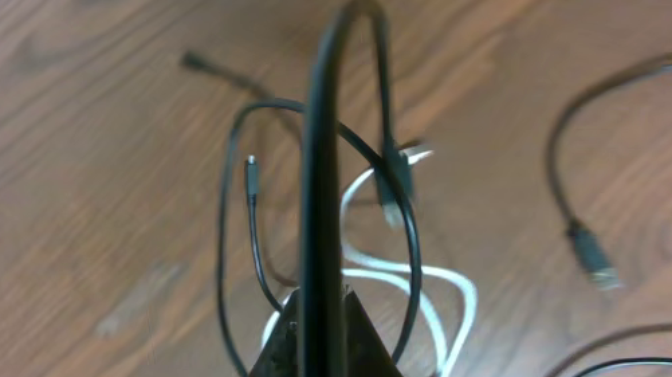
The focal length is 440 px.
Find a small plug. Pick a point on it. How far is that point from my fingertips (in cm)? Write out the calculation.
Where the fingertips would meet: pixel (312, 335), depth ≈ 9.5 cm
Small plug: pixel (590, 255), depth ≈ 30.4 cm
Ahead = object depth − fingertip depth = 30.4 − 9.5 = 20.9 cm
Right of the fingertips ≈ 19.5 cm
Down from the fingertips ≈ 2.2 cm
Straight-line distance = √(ahead² + right² + down²) = √(20.9² + 19.5² + 2.2²) = 28.7 cm
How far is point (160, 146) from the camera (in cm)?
35.3
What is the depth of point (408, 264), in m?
0.32
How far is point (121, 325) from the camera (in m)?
0.34
